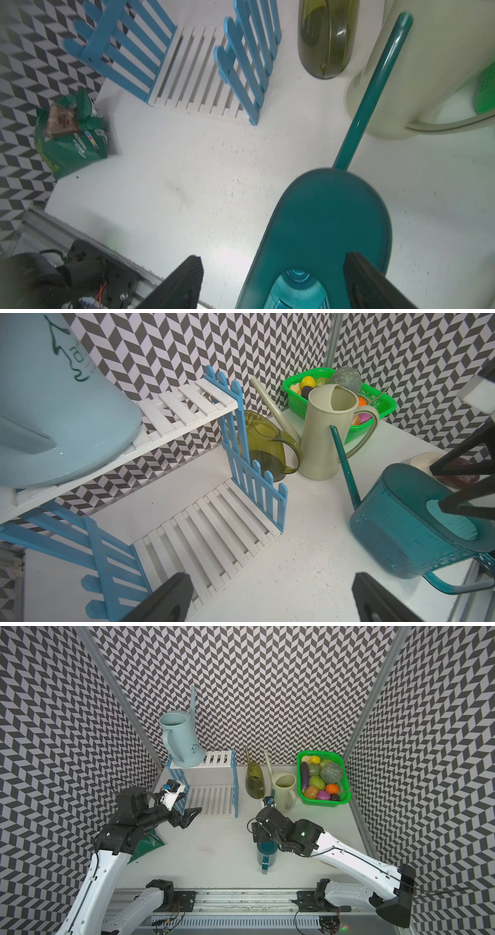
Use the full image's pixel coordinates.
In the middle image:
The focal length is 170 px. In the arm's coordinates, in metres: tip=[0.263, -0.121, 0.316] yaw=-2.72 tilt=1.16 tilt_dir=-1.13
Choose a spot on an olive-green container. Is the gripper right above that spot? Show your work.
Olive-green container: at (265, 446)
Where the gripper would land: (264, 612)
Gap right in the image ≈ 0.015 m
Gap up in the image ≈ 0.345 m
Image right, in the arm's axes = (cos(yaw), sin(yaw)) = (cos(-2.72), sin(-2.72)) = (-0.912, -0.409)
Image up, in the arm's axes = (-sin(yaw), cos(yaw)) = (0.409, -0.912)
Move = gap right * image right + gap up * image up = 0.015 * (-0.912, -0.409) + 0.345 * (0.409, -0.912) = (0.127, -0.321) m
Target = tip + move = (0.263, -0.121) + (0.127, -0.321) = (0.390, -0.442) m
Distance to move = sqrt(0.127^2 + (-0.321)^2) = 0.345 m
Lined up (within 0.02 m)? 0.345 >= 0.02, so no
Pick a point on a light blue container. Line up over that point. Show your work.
Light blue container: at (53, 420)
Where the gripper would land: (264, 612)
Gap right in the image ≈ -0.166 m
Gap up in the image ≈ 0.101 m
Image right, in the arm's axes = (cos(yaw), sin(yaw)) = (cos(-2.72), sin(-2.72)) = (-0.912, -0.409)
Image up, in the arm's axes = (-sin(yaw), cos(yaw)) = (0.409, -0.912)
Move = gap right * image right + gap up * image up = -0.166 * (-0.912, -0.409) + 0.101 * (0.409, -0.912) = (0.193, -0.024) m
Target = tip + move = (0.263, -0.121) + (0.193, -0.024) = (0.456, -0.145) m
Distance to move = sqrt(0.193^2 + (-0.024)^2) = 0.194 m
Already lined up (within 0.02 m)? 0.194 >= 0.02, so no
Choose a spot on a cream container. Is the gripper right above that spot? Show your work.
Cream container: at (324, 433)
Where the gripper would land: (264, 612)
Gap right in the image ≈ 0.158 m
Gap up in the image ≈ 0.320 m
Image right, in the arm's axes = (cos(yaw), sin(yaw)) = (cos(-2.72), sin(-2.72)) = (-0.912, -0.409)
Image up, in the arm's axes = (-sin(yaw), cos(yaw)) = (0.409, -0.912)
Move = gap right * image right + gap up * image up = 0.158 * (-0.912, -0.409) + 0.320 * (0.409, -0.912) = (-0.013, -0.356) m
Target = tip + move = (0.263, -0.121) + (-0.013, -0.356) = (0.250, -0.477) m
Distance to move = sqrt((-0.013)^2 + (-0.356)^2) = 0.356 m
Lined up (within 0.02 m)? 0.356 >= 0.02, so no
